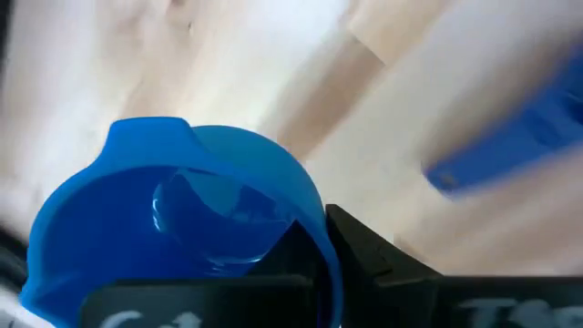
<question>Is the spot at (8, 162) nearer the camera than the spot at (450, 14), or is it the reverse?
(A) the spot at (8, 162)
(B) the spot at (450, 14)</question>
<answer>B</answer>
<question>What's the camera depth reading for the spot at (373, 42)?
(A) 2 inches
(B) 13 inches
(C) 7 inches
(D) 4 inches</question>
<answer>C</answer>
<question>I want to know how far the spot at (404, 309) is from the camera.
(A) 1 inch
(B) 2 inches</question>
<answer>B</answer>
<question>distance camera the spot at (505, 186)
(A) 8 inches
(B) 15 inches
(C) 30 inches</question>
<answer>A</answer>
